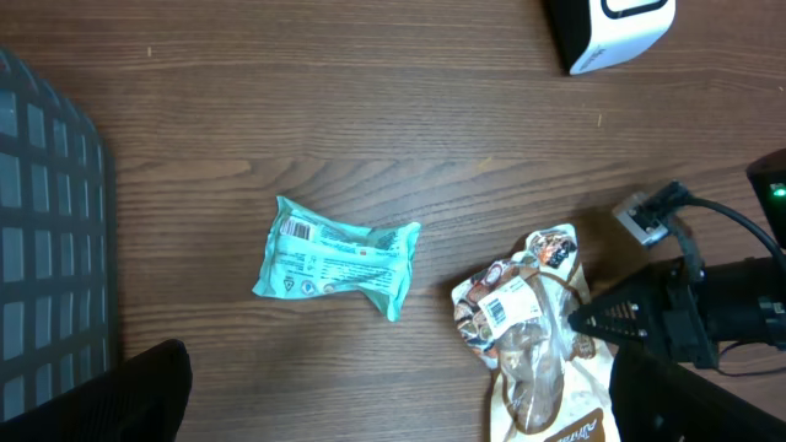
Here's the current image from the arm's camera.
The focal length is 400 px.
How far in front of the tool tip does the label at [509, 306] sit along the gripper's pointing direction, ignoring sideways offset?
21.2 cm
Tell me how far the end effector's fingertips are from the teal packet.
23.7 cm
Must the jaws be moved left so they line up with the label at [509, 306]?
No
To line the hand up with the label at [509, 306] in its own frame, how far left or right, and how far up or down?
10.0 cm to the right and 14.9 cm down
